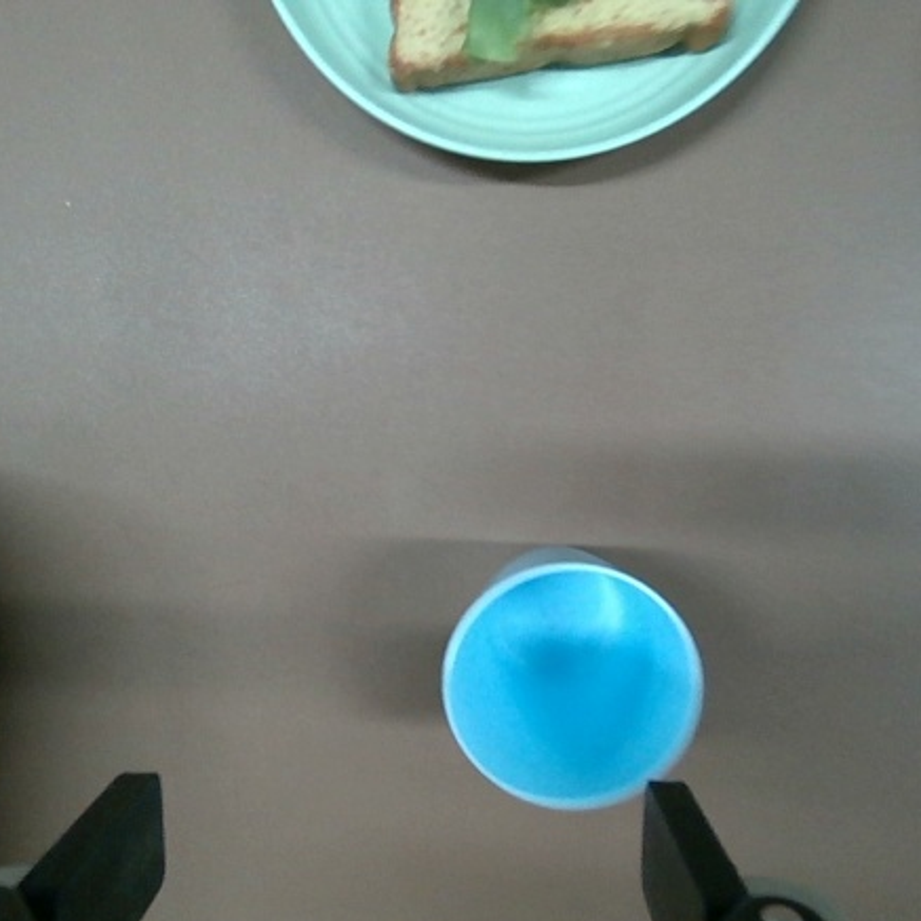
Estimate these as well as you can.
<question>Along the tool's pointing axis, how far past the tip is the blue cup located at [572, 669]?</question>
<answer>Roughly 6.3 inches.</answer>
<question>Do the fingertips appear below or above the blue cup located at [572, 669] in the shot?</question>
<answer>Below.</answer>
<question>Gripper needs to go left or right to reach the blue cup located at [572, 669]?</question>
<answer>Right.</answer>
